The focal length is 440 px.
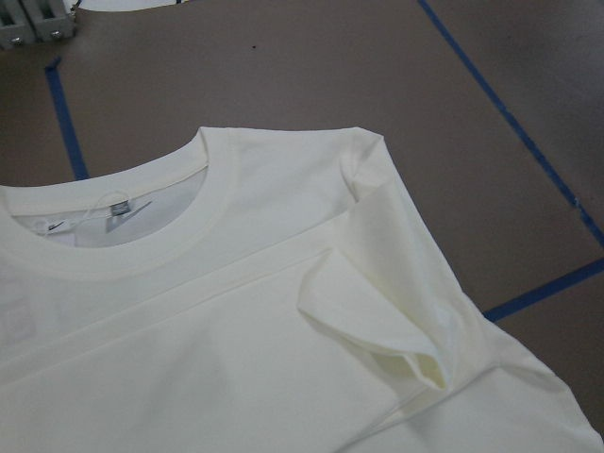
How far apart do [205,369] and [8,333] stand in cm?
13.2

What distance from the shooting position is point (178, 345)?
0.990ft

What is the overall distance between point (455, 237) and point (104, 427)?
0.296m

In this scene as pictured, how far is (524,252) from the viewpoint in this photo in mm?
374

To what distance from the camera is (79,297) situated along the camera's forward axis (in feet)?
1.007

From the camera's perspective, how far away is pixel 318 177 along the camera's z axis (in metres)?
0.379

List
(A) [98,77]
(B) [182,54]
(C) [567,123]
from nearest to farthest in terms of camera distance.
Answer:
(A) [98,77]
(B) [182,54]
(C) [567,123]

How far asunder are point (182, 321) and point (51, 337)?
85mm

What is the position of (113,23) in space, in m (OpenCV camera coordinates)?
(-0.183, -0.200, 0.424)

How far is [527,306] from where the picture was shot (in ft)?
1.153

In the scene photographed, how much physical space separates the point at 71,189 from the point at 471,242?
32.7 cm

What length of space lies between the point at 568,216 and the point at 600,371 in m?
0.136

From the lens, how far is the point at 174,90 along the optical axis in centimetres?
39.9

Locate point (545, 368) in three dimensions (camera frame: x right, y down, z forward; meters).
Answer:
(0.184, 0.105, 0.330)

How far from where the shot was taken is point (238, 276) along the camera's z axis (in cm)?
33.0

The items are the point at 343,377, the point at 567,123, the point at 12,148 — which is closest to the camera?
the point at 343,377

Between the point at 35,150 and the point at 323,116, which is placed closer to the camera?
the point at 35,150

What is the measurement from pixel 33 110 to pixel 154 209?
0.463 ft

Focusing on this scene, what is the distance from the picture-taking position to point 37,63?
0.390 metres

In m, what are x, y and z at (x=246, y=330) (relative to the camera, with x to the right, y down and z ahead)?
(-0.040, 0.072, 0.313)

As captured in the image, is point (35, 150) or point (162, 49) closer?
point (35, 150)

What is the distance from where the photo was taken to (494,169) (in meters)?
0.410
